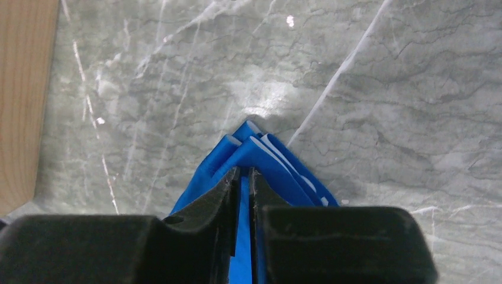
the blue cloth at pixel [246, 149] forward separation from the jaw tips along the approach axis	1.1 centimeters
